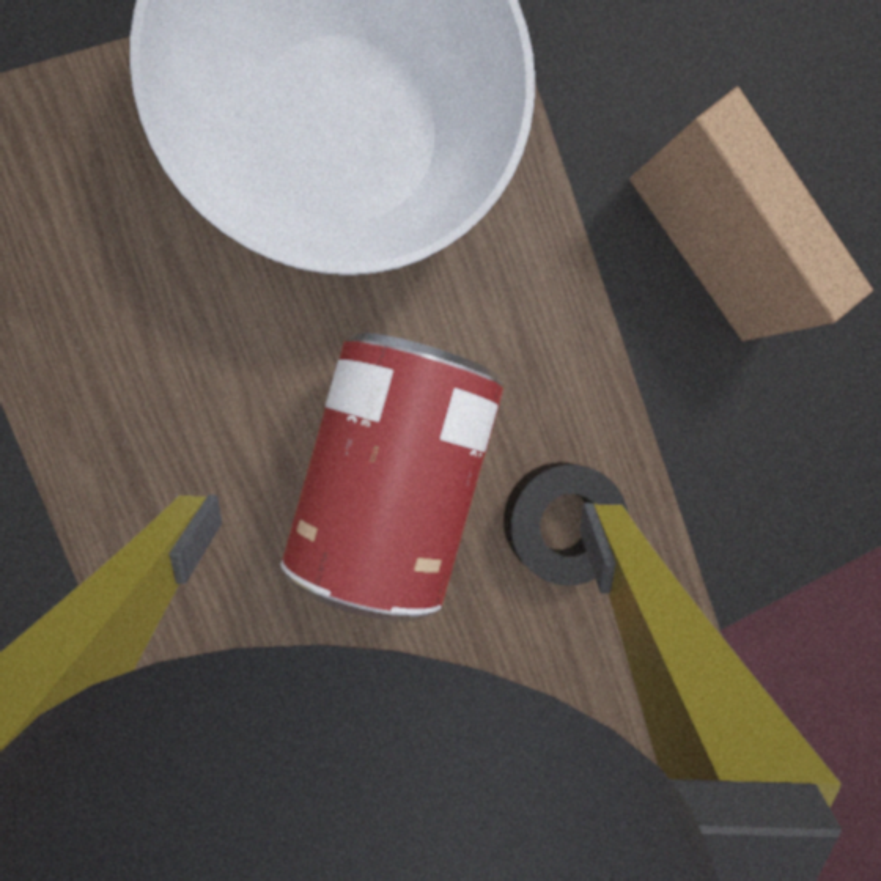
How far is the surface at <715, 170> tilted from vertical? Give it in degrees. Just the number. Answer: 0
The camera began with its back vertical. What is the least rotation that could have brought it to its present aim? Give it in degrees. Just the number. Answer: 82
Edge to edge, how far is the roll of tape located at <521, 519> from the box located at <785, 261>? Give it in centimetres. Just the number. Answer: 11.0
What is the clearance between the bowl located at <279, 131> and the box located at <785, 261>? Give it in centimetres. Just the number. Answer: 6.8
